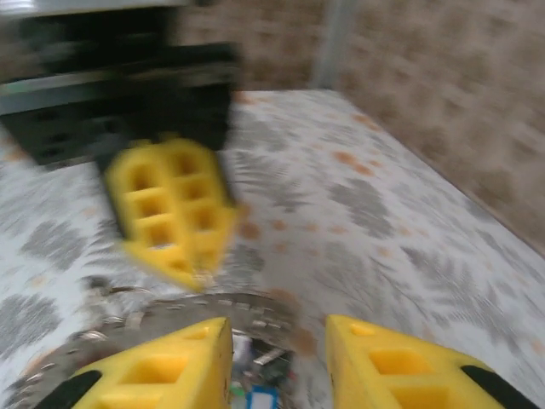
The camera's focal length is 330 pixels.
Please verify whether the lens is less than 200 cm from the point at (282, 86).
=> Yes
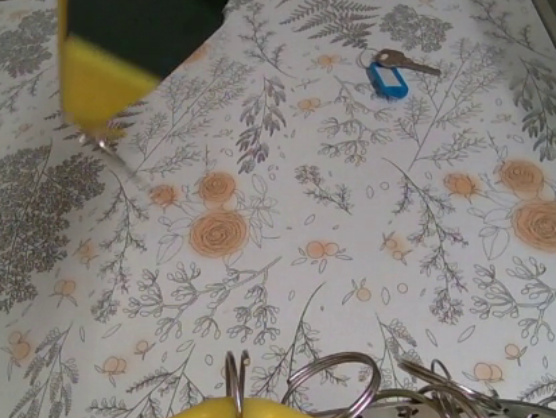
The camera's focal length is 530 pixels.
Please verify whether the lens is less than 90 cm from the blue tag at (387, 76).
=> Yes
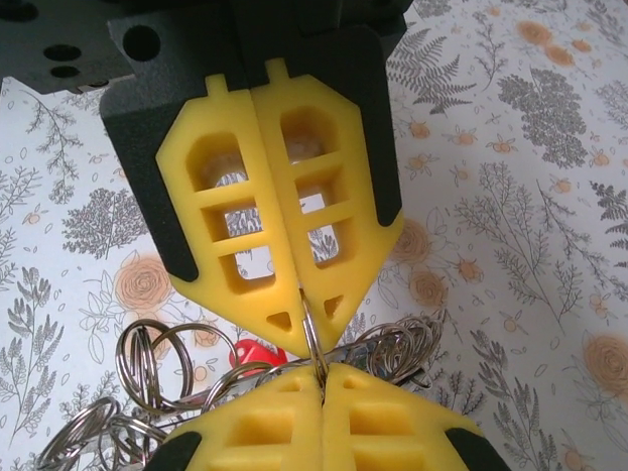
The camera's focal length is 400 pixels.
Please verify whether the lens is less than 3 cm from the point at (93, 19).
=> No
